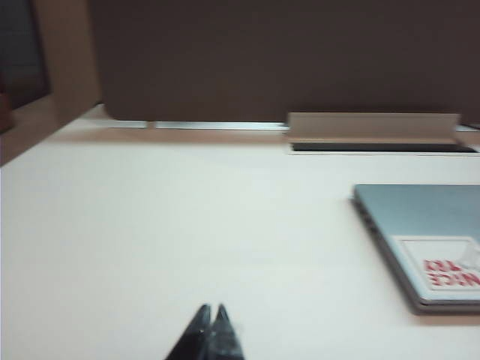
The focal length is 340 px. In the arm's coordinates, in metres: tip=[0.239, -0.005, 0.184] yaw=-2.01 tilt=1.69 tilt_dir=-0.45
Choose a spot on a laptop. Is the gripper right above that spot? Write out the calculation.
Laptop: pixel (424, 226)
Spot straight below the gripper: below the picture
Error right in the picture ≈ 0.216 m
Error up in the picture ≈ 0.281 m
Picture right, in the arm's axes = (cos(yaw), sin(yaw)) = (cos(-2.01), sin(-2.01)) = (-0.425, -0.905)
Picture up, in the arm's axes = (-sin(yaw), cos(yaw)) = (0.905, -0.425)
Move = error right × picture right + error up × picture up = 0.216 × (-0.425, -0.905) + 0.281 × (0.905, -0.425) = (0.163, -0.315) m
Target = tip + move = (0.239, -0.005) + (0.163, -0.315) = (0.402, -0.320) m
Distance to move = √(0.163² + (-0.315)²) = 0.355 m
Lined up (within 0.02 m)? 0.355 ≥ 0.02, so no
